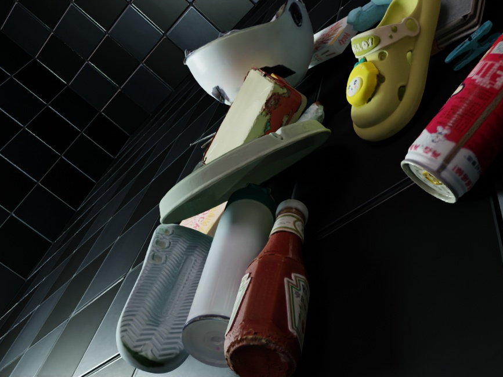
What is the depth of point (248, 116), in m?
0.731
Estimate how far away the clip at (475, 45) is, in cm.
52.7
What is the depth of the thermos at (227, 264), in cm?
56.9
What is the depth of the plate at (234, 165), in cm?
64.1
